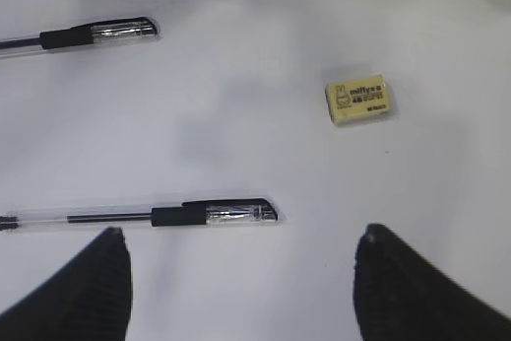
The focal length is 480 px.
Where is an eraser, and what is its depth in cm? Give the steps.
Pixel: (358, 98)
Opposite edges: (327, 106), (389, 93)
Apparent size = sqrt((389 - 327)^2 + (106 - 93)^2) = 63 px
Actual size ≈ 3.5 cm
Depth = focal length * actual size / apparent size = 480 * 3.5 / 63 = 26.7 cm
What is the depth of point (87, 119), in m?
0.285
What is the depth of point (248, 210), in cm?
26.4
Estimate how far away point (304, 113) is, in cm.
28.2
